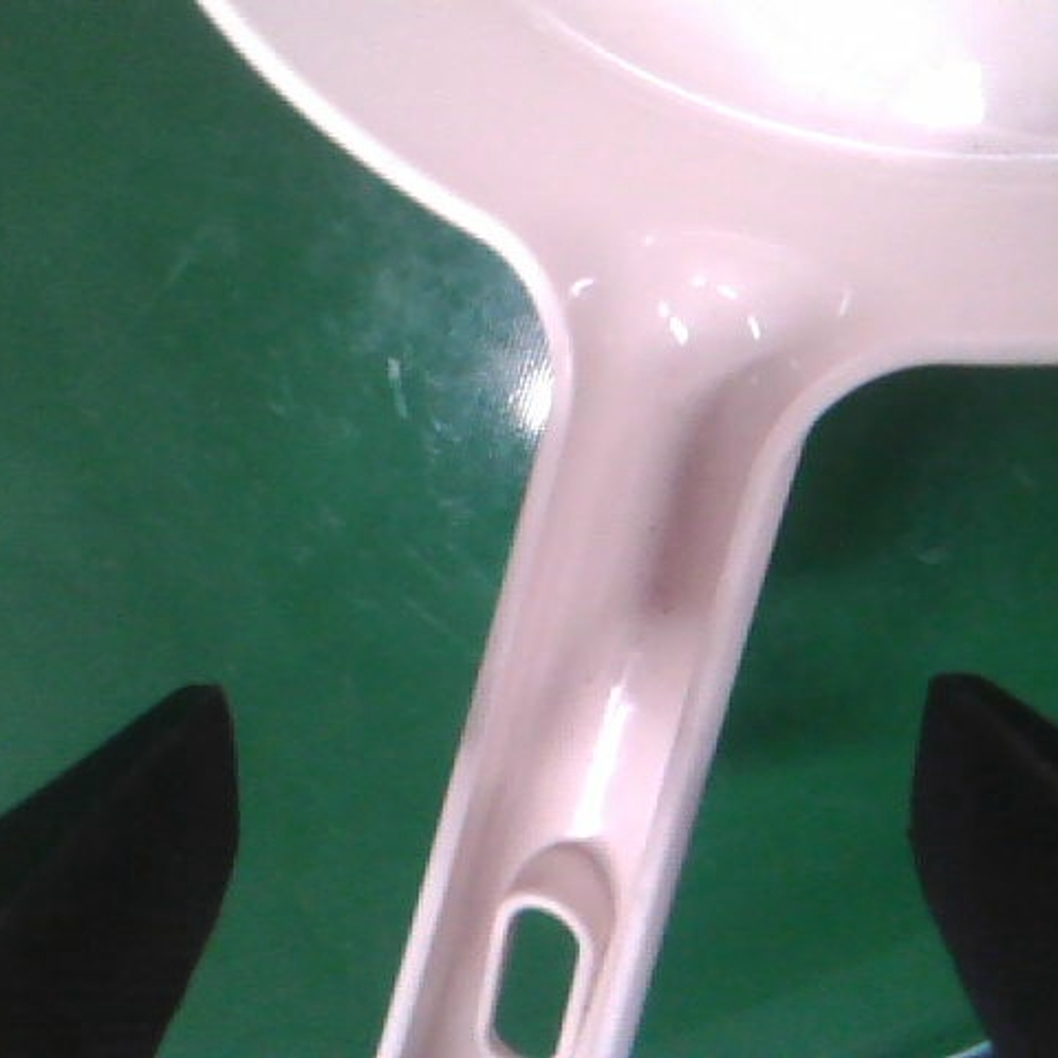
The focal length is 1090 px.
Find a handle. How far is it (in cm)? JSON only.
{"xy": [657, 494], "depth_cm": 12.4}
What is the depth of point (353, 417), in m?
0.226
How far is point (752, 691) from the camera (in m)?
0.211
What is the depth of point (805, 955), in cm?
22.8
